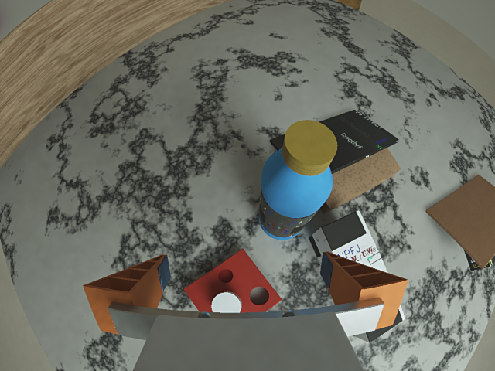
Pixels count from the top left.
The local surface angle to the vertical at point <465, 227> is 59°.
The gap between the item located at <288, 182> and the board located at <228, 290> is 0.030 m.
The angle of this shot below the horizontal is 66°.
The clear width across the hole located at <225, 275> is 0.015 m.
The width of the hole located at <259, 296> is 0.019 m.
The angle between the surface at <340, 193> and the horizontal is 0°.
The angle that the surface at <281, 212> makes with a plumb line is 1°.
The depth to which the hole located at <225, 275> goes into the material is 0.008 m.
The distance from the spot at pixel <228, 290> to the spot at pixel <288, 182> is 0.136 m.
